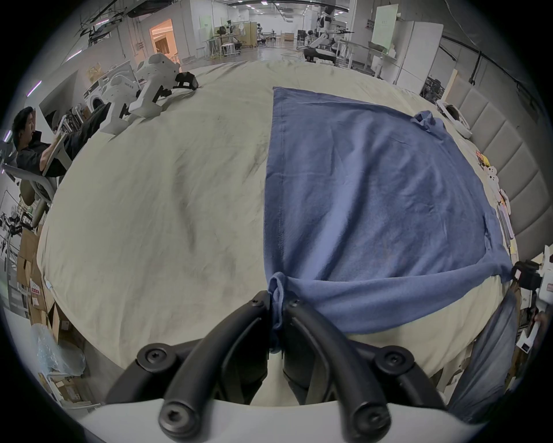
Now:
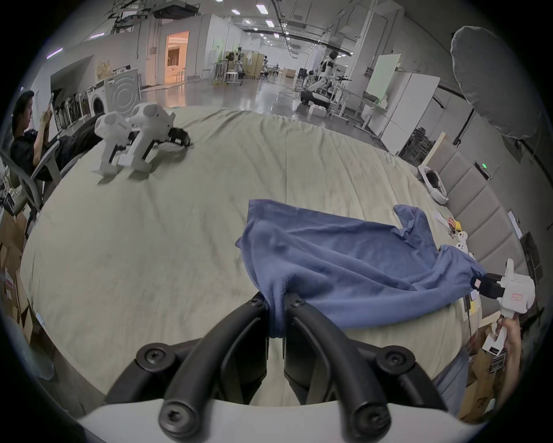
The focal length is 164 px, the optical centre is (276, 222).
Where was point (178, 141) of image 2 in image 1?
[186, 84]
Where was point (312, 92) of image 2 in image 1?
[316, 48]
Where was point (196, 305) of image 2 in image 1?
[208, 190]
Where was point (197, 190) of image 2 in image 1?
[210, 106]
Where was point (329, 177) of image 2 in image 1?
[346, 91]
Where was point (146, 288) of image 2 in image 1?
[152, 191]
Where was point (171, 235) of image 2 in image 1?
[184, 140]
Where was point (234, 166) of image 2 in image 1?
[246, 87]
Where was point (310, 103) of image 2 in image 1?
[315, 59]
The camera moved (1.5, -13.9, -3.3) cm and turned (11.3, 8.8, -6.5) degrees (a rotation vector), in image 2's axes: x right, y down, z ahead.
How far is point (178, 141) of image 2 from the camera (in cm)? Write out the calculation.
In image 1: (186, 84)
Lens distortion: too large to triangulate
Depth by eye ≈ 41.0 cm
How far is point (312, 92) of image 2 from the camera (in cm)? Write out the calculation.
In image 1: (316, 48)
Lens distortion: too large to triangulate
Depth by eye ≈ 289.4 cm
